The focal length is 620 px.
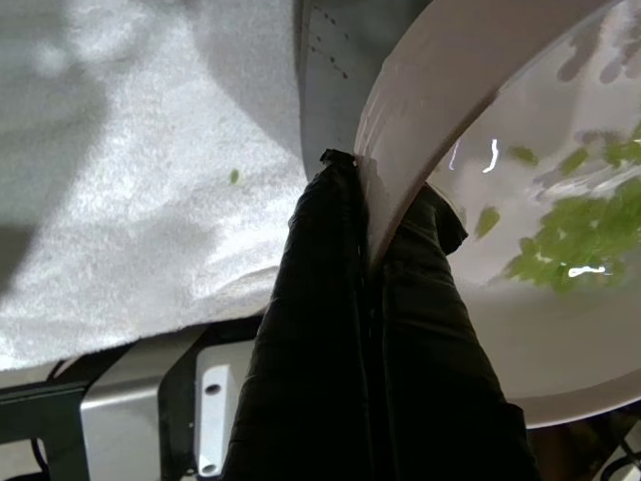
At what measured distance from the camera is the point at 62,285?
38.2 centimetres

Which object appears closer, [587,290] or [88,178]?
[587,290]

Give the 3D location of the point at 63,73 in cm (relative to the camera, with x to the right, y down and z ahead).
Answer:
(-13.2, -8.5, 31.1)

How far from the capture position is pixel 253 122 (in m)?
0.373

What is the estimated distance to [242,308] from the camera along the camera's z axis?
1.426 ft

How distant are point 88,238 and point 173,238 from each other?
0.170 feet

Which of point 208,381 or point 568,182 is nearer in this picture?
point 568,182

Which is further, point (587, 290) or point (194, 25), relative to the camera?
point (194, 25)

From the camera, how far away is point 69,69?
0.311 metres

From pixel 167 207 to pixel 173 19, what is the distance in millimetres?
116

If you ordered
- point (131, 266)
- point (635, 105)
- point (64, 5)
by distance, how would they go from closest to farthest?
point (635, 105) → point (64, 5) → point (131, 266)

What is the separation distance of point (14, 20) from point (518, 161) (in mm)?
244

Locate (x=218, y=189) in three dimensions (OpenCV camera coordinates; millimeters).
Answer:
(-65, -32, 388)

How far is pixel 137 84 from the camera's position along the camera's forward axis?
0.331m

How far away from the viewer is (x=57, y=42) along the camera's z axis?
0.985 feet

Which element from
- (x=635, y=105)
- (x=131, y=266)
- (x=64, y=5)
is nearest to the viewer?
(x=635, y=105)

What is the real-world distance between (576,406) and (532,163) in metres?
0.073

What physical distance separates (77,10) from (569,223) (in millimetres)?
246

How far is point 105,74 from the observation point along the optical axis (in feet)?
1.052

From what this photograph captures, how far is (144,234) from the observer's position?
38.8 cm

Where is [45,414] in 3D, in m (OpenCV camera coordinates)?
(-0.182, 0.114, 0.404)

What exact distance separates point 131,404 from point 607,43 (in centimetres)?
36.8

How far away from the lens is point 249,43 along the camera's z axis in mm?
339
